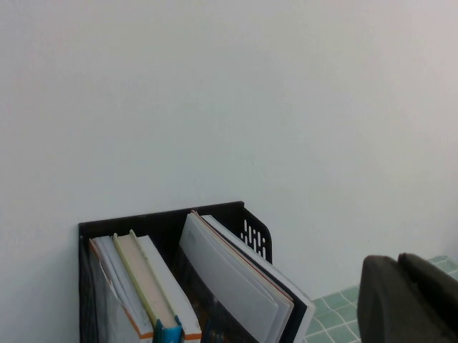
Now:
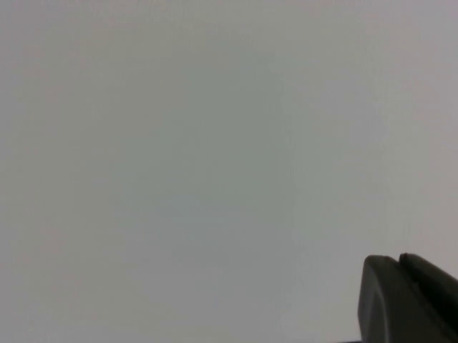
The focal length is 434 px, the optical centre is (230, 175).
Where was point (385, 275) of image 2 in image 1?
on the gripper
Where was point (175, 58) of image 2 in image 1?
out of view
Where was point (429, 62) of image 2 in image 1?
out of view
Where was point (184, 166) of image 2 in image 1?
out of view
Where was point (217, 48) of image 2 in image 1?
out of view
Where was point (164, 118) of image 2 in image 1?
out of view
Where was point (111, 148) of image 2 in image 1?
out of view
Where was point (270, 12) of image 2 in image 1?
out of view
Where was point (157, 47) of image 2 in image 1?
out of view
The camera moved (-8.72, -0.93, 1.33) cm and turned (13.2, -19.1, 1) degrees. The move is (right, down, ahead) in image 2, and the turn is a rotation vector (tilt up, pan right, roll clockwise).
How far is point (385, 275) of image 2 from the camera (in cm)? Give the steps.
Match in image 1: it moves with the camera, so can't triangulate
Estimated depth ≈ 10.0 cm
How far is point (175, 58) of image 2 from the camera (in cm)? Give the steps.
Match in image 1: out of view, so can't triangulate
Estimated depth ≈ 41.2 cm
